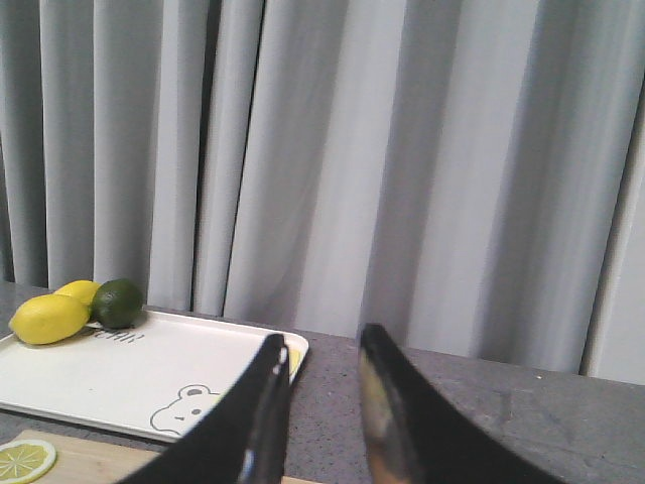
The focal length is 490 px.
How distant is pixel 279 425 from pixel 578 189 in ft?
2.310

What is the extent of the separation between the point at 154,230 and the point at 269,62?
0.323 metres

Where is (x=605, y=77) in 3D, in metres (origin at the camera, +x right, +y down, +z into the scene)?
(0.372, -0.199, 0.651)

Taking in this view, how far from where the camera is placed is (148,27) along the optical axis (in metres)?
0.752

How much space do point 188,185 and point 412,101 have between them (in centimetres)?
35.7

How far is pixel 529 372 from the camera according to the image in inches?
27.82

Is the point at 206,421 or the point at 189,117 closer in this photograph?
the point at 206,421

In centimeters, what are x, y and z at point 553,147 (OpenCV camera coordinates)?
(32.5, -11.5, 69.3)

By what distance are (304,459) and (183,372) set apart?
0.207 m

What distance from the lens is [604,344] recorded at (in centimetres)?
69.6

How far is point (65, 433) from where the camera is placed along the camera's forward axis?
0.490 m

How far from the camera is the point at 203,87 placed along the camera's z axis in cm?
75.0

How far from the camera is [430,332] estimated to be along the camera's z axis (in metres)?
0.778

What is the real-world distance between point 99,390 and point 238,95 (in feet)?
1.395

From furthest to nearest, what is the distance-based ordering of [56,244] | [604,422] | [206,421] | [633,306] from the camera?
[56,244]
[633,306]
[604,422]
[206,421]

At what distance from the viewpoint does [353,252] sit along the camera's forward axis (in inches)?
29.95

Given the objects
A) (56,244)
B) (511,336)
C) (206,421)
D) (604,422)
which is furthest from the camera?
(56,244)

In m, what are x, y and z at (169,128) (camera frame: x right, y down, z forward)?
(-0.223, -0.152, 0.743)

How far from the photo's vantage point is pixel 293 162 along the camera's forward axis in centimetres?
76.6

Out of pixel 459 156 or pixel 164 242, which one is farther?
pixel 164 242

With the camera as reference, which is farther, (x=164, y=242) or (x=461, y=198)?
(x=164, y=242)

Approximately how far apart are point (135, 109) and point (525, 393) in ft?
2.298

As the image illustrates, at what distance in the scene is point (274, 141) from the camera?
736 millimetres
